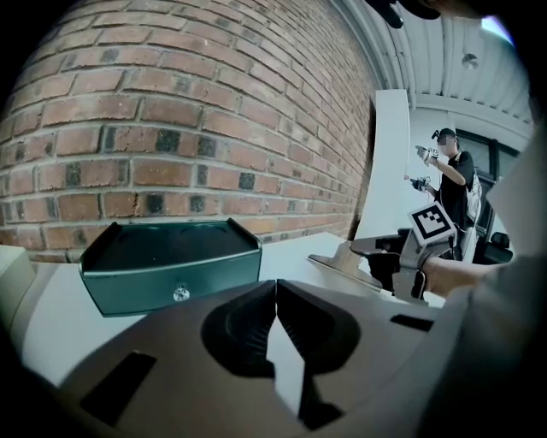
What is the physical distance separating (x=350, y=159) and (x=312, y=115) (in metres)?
0.429

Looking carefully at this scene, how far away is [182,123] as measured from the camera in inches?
7.10

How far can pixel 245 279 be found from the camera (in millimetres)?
192

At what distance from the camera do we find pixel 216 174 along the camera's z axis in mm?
257

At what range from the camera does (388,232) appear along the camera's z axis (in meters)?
0.754

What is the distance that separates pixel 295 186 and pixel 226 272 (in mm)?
343

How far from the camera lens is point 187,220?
0.794 ft

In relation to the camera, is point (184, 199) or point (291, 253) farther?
point (291, 253)

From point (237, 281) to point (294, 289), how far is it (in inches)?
5.15

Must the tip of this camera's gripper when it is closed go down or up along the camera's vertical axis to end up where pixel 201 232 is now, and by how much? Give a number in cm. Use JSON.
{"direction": "up", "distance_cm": 2.8}

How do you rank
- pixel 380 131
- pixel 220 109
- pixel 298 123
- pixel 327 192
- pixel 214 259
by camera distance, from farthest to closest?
pixel 380 131 → pixel 327 192 → pixel 298 123 → pixel 220 109 → pixel 214 259

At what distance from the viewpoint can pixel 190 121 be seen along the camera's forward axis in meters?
0.187

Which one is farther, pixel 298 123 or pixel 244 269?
pixel 298 123

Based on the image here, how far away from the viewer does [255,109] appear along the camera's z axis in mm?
259

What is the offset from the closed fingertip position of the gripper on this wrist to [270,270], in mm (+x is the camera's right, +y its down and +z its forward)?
(-17, 58, 154)

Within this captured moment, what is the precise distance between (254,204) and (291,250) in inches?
6.84

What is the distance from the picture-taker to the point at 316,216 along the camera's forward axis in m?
0.569

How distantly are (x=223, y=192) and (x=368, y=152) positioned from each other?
1.208 meters

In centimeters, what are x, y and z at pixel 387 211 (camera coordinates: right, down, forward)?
(81.1, -4.8, 75.8)

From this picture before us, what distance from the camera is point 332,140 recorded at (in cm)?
49.6

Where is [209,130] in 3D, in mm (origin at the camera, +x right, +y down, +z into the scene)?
(-131, -179, 217)

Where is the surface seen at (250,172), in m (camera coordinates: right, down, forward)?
(-0.059, -0.114, 0.307)

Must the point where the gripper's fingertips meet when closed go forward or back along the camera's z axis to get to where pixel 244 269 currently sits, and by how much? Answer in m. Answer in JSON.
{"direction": "forward", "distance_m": 0.077}

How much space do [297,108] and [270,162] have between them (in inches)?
8.30

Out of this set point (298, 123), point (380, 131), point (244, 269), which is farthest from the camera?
point (380, 131)

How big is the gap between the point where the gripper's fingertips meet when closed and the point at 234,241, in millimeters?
129
